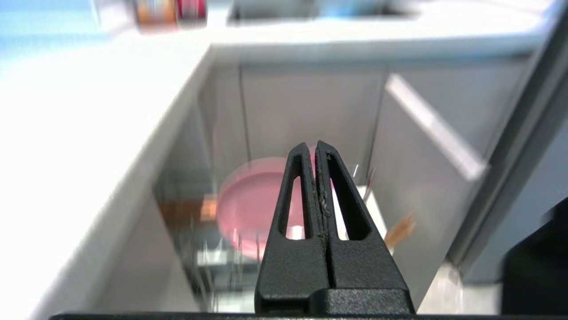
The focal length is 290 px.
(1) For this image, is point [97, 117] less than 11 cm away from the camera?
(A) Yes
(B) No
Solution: B
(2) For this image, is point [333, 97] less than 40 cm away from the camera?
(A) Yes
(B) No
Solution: B
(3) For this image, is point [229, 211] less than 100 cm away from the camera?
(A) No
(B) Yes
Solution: B
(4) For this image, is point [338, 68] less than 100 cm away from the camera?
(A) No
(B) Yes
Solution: B
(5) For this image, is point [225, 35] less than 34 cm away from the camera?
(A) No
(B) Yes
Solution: A
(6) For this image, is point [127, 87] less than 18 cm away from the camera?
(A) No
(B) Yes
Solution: A
